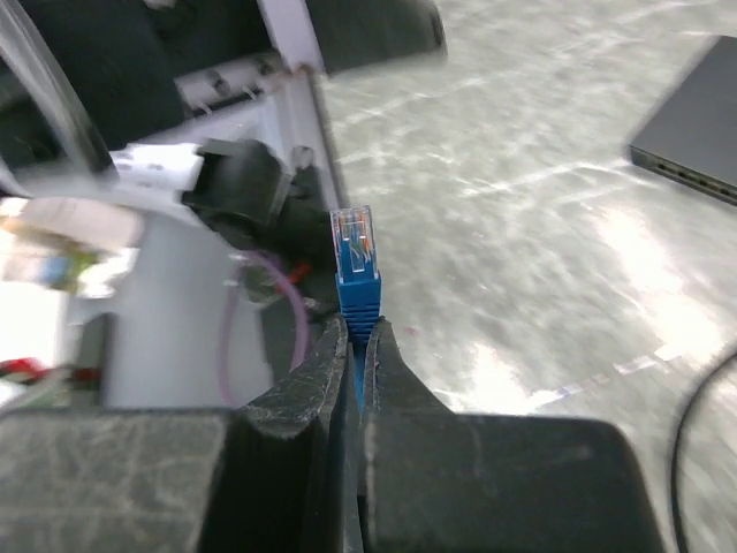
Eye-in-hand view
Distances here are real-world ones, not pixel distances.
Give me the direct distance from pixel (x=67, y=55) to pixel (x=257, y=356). Around 38.3 cm
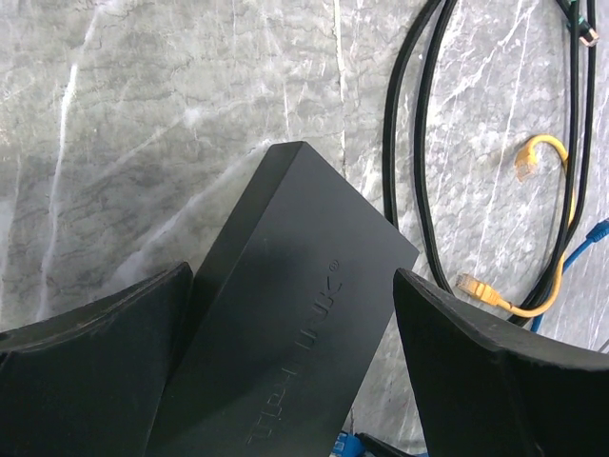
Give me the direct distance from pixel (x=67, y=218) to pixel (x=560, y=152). Around 42.3 cm
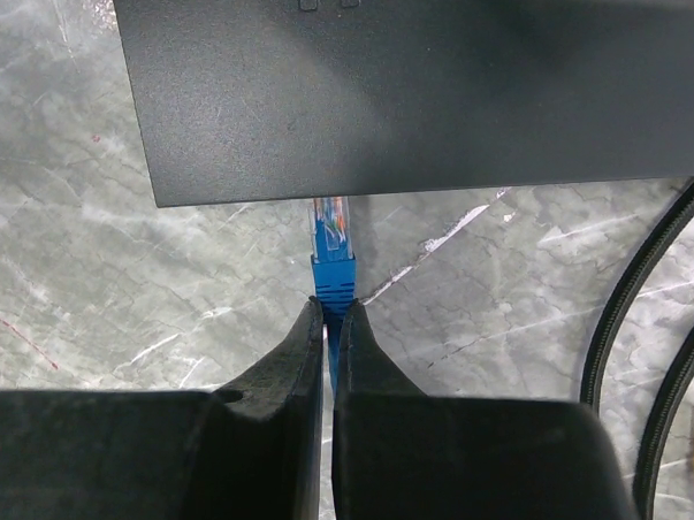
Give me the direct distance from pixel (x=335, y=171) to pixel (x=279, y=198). Around 1.7 cm
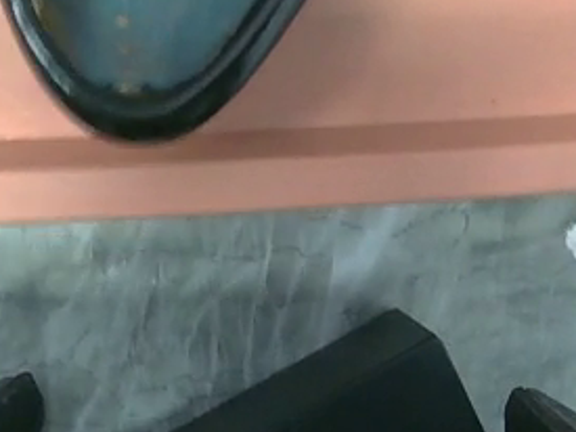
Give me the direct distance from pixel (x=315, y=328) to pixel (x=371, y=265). Around 1.7 cm
